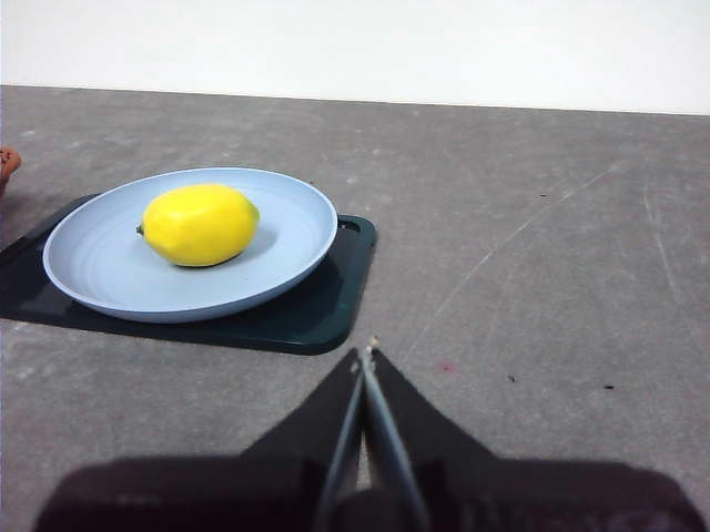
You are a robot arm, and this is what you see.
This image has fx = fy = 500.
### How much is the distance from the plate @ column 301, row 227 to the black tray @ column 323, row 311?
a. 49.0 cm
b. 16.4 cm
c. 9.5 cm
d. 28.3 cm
c.

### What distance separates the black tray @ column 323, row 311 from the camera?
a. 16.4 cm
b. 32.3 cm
b.

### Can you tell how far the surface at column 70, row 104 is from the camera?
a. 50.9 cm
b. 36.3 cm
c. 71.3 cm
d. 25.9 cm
c.

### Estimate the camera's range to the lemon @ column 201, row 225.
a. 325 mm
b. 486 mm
a.

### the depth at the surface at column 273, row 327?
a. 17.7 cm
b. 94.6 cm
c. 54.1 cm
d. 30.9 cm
d.

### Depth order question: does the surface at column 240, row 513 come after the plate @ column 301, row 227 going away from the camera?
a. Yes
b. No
b.

